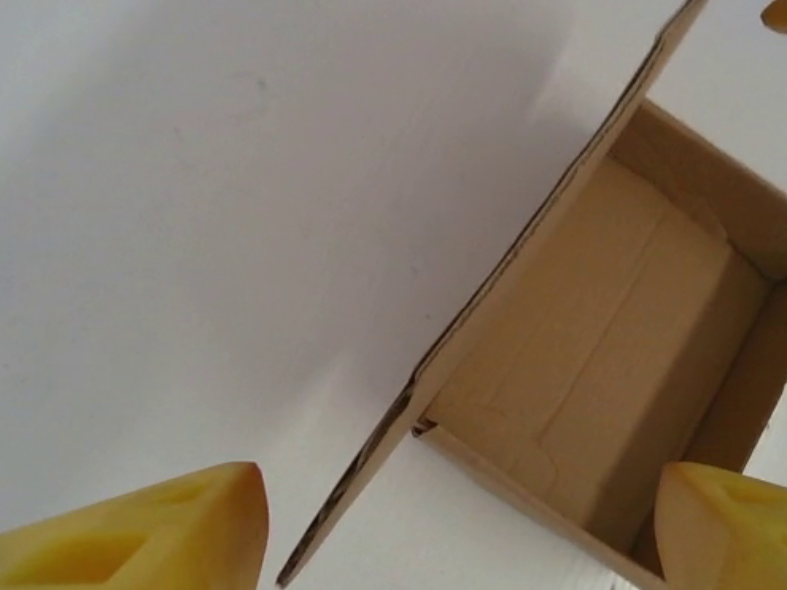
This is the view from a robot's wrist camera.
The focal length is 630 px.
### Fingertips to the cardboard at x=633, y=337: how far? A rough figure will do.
0.18 m

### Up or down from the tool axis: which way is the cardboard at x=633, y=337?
down

